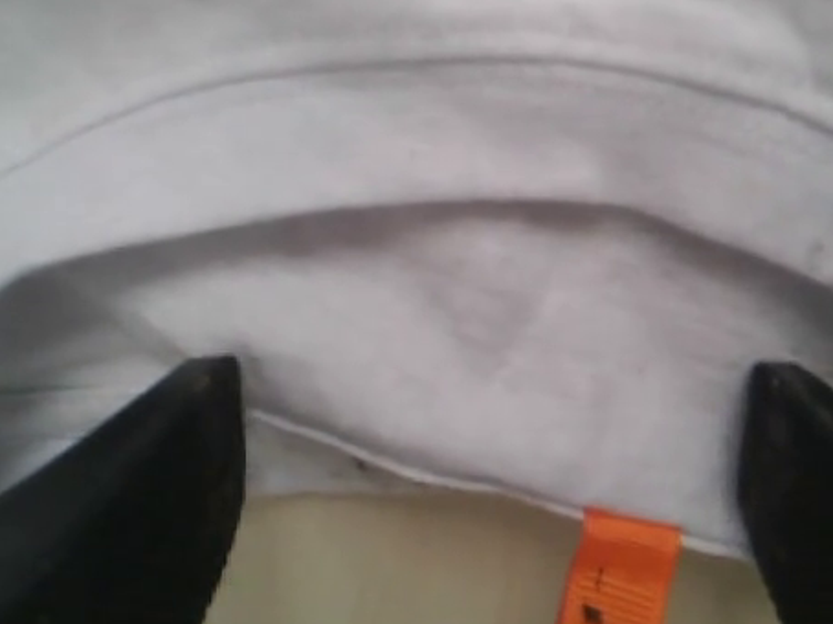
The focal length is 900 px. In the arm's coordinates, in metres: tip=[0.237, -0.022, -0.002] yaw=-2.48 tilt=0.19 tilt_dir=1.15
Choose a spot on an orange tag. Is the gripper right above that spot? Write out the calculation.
Orange tag: at (615, 593)
Spot straight below the gripper: (504, 425)
Error right in the picture ~ 0.015 m
Error up in the picture ~ -0.014 m
Picture right, in the arm's axes = (cos(yaw), sin(yaw)) = (cos(-2.48), sin(-2.48)) = (-0.789, -0.614)
Picture up, in the arm's axes = (-sin(yaw), cos(yaw)) = (0.614, -0.789)
Move = error right * picture right + error up * picture up = 0.015 * (-0.789, -0.614) + (-0.014) * (0.614, -0.789) = (-0.020, 0.002) m
New position = tip + move = (0.237, -0.022) + (-0.020, 0.002) = (0.217, -0.020) m
Distance to move = sqrt((-0.020)**2 + 0.002**2) = 0.02010 m
Lined up (within 0.02 m)? 0.02010 >= 0.02, so no
